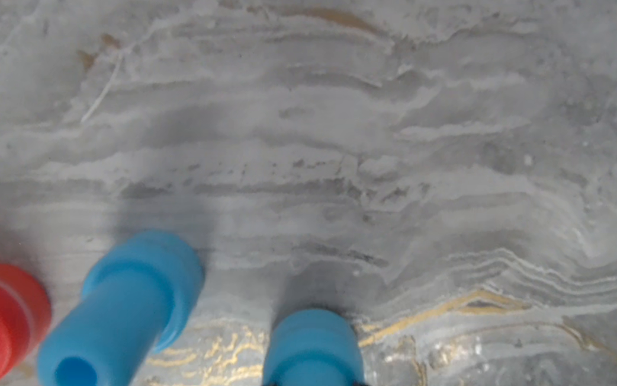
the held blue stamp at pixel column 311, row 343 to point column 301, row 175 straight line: 3.9 centimetres.
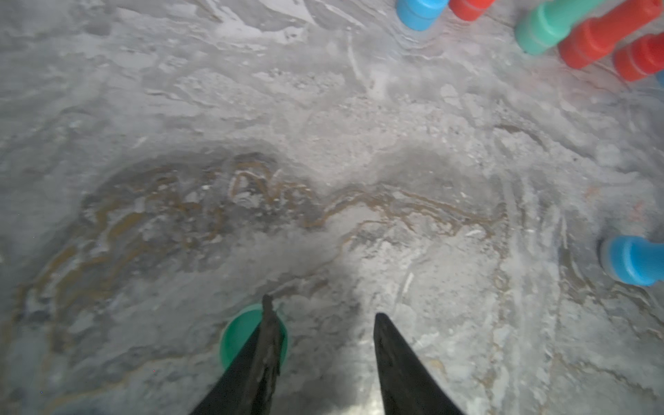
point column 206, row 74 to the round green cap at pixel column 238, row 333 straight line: 10.8 centimetres.
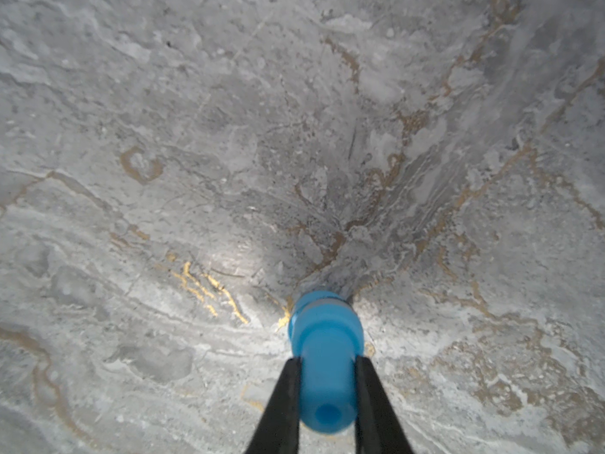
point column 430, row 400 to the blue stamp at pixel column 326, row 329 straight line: 7.4 centimetres.
